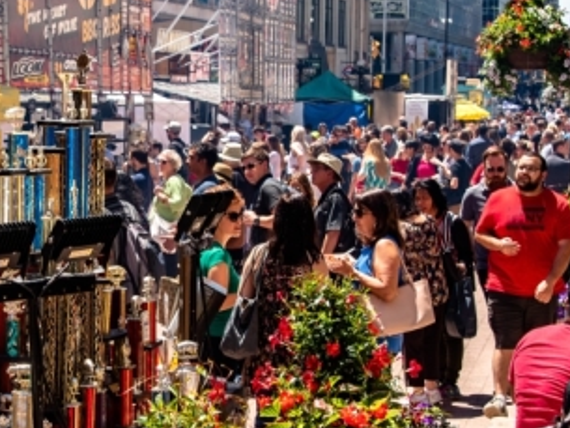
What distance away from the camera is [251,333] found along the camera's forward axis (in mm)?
7964

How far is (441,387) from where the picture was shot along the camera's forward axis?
33.8 feet

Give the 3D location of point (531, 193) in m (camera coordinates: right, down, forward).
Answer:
(1.70, -0.15, 9.57)

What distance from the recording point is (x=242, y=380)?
8455 millimetres

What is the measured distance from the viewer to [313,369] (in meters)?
6.49

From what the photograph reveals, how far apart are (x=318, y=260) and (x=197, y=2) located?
3910 centimetres

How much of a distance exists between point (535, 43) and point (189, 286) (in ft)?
51.5

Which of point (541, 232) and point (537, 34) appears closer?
point (541, 232)

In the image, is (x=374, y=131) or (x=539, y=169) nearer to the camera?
(x=539, y=169)

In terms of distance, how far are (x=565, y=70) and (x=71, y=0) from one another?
902 cm

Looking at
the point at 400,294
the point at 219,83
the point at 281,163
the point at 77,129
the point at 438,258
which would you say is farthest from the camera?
the point at 219,83

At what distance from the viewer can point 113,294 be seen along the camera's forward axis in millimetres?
5951

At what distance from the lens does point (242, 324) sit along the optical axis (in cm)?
800

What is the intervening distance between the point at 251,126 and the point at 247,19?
15.7 feet

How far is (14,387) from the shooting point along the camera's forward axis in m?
5.04

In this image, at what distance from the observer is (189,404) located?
440 centimetres

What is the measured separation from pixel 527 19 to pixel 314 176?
12.9m

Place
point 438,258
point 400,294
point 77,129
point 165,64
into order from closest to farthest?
point 77,129, point 400,294, point 438,258, point 165,64

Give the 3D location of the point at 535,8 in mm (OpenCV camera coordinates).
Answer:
(4258, -3507, 23443)

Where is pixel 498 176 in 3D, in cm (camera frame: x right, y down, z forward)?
(179, -32, 1166)

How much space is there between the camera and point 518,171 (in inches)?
377

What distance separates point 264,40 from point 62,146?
89.4ft
